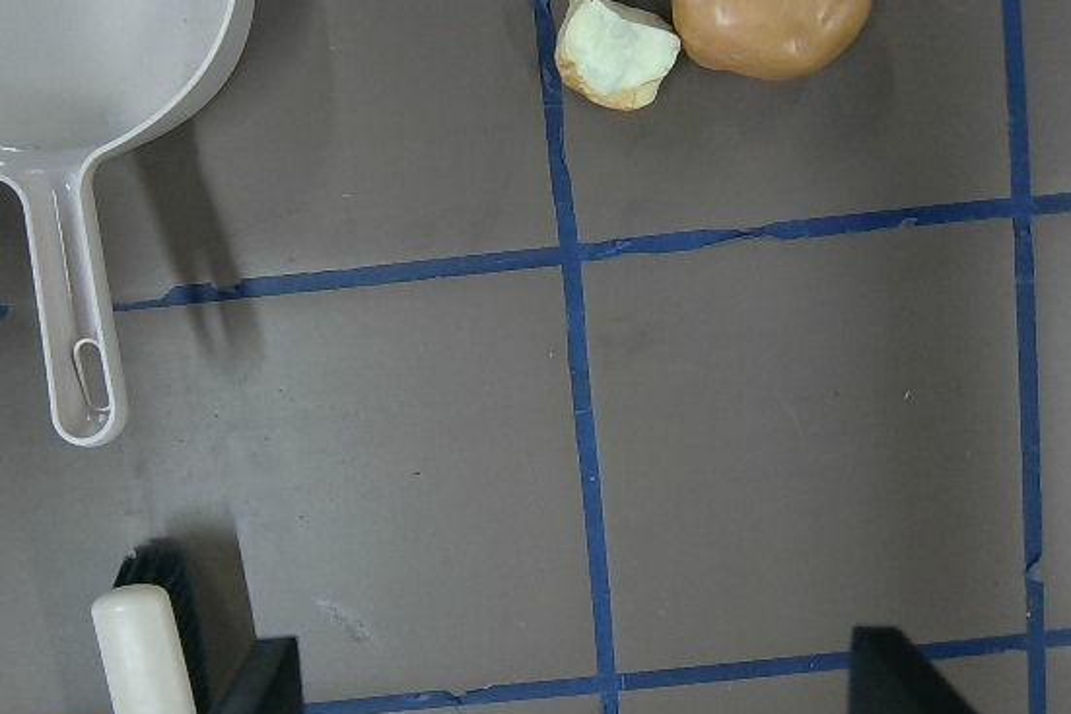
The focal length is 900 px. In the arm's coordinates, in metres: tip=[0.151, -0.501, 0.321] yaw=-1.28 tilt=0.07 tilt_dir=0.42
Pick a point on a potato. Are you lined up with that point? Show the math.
Potato: at (772, 4)
Going straight down, the gripper lands at: (531, 408)
Gap right in the picture ≈ 0.116 m
Gap up in the picture ≈ 0.195 m
Picture right, in the arm's axes = (cos(yaw), sin(yaw)) = (cos(-1.28), sin(-1.28)) = (0.287, -0.958)
Picture up, in the arm's axes = (-sin(yaw), cos(yaw)) = (0.958, 0.287)
Move = gap right × picture right + gap up × picture up = 0.116 × (0.287, -0.958) + 0.195 × (0.958, 0.287) = (0.220, -0.055) m
Goal = tip + move = (0.151, -0.501) + (0.220, -0.055) = (0.371, -0.556) m
Distance to move = √(0.220² + (-0.055)²) = 0.227 m
Lined up (within 0.02 m)? 0.227 ≥ 0.02, so no
